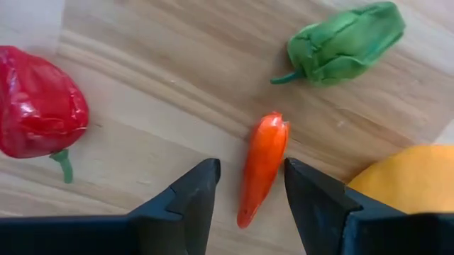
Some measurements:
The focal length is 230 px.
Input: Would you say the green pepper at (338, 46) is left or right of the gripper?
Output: right
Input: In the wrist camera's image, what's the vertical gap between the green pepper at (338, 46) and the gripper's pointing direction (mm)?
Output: up by 54 millimeters
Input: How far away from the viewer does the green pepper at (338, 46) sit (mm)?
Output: 78 millimeters
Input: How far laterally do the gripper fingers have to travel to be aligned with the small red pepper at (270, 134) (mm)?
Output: right by 6 millimeters
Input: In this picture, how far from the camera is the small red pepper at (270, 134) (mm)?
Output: 96 millimeters
